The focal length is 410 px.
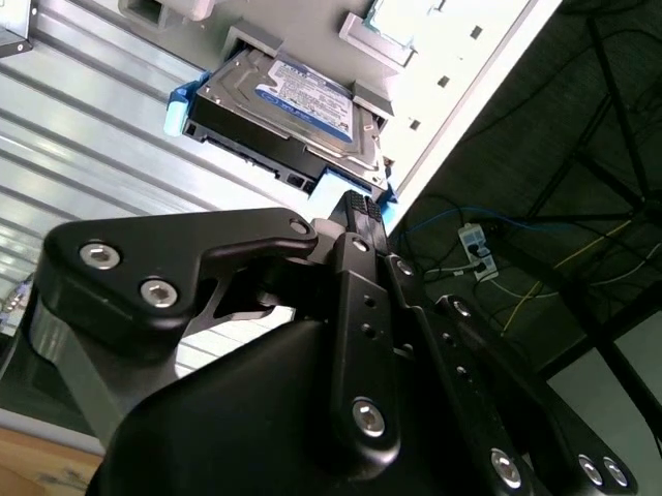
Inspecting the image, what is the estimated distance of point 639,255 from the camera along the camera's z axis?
4.488 ft

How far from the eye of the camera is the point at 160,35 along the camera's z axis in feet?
1.002

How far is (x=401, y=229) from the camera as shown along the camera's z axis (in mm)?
1362

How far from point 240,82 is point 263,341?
0.567ft

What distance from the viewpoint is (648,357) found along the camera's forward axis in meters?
1.347

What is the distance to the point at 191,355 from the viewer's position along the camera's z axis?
0.509 meters

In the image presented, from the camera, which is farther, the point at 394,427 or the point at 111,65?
the point at 111,65

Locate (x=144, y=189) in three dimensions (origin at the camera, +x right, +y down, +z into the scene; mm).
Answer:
(-175, -53, 384)

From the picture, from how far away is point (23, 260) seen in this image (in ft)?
1.433

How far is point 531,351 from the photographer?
1.662m

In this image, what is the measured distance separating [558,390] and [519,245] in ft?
2.424

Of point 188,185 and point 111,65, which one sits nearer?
point 111,65

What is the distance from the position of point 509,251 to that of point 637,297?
553 mm

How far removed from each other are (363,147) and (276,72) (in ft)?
0.256

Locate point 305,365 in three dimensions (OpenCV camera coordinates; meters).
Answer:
(-0.005, 0.023, 0.078)

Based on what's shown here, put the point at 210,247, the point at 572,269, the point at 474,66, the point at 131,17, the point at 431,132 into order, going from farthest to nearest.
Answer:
1. the point at 572,269
2. the point at 431,132
3. the point at 474,66
4. the point at 131,17
5. the point at 210,247

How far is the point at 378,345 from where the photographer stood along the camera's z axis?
82 mm

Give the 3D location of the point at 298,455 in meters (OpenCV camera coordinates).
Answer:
(-0.005, 0.032, 0.062)

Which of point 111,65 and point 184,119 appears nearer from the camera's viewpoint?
point 184,119

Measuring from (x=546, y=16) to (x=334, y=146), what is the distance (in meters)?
0.210

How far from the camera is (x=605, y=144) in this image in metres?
1.160

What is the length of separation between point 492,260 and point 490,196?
23.6cm

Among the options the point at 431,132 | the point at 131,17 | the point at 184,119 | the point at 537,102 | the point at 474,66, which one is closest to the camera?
the point at 184,119
